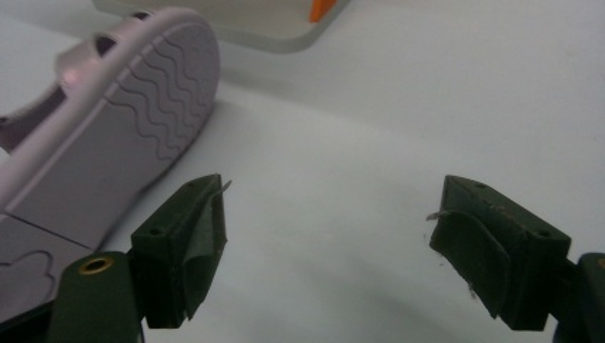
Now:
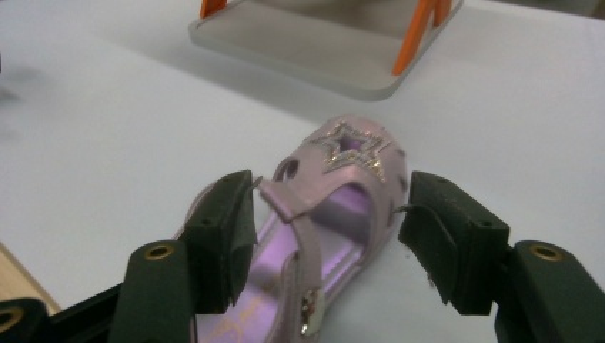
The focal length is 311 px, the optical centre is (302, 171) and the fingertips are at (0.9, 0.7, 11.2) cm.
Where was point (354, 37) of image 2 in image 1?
out of view
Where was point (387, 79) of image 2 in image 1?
[303, 27]
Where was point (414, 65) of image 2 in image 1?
[337, 12]
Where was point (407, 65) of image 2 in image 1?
[327, 10]
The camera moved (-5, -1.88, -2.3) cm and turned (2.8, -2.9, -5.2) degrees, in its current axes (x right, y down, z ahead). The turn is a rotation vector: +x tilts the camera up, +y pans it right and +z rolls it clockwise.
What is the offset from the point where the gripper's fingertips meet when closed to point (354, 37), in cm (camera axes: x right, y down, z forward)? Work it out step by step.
Same point in image 1: out of view, so can't triangulate
Depth by eye ≈ 31.7 cm
Right of the camera = (x - centre x) · depth / focal length = (354 - 302) · 31.7 / 311 = 5.3 cm
Down from the camera = (y - centre y) · depth / focal length = (37 - 171) · 31.7 / 311 = -13.7 cm
Offset = (right, down, depth) - fingertips = (5.3, -13.7, 31.7) - (0.9, 0.7, 11.2) = (4.4, -14.4, 20.5) cm
Is that point where the fingertips would close? no
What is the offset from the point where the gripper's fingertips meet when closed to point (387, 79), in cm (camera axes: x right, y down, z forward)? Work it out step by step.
Same point in image 1: (303, 27)
Lens distortion: small
Corrected for the turn = (303, 27) rotated by (-2.8, 2.9, 5.2) degrees = (331, 46)
Parallax in x = 331 - 387 = -56 px
Pixels from centre = 331 - 302 = 29 px
Depth = (focal length · move right - pixels from centre · move ahead) / parallax = (311 · (-5) - 29 · (-2.3)) / (-56) = (-1555 - (-66.7)) / (-56) = -1488.3 / (-56) = 26.6 cm
Right of the camera = (x - centre x) · depth / focal length = (387 - 302) · 26.6 / 311 = 7.3 cm
Down from the camera = (y - centre y) · depth / focal length = (79 - 171) · 26.6 / 311 = -7.9 cm
Offset = (right, down, depth) - fingertips = (7.3, -7.9, 26.6) - (0.9, 0.7, 11.2) = (6.4, -8.6, 15.4) cm
Is that point where the fingertips would close? no
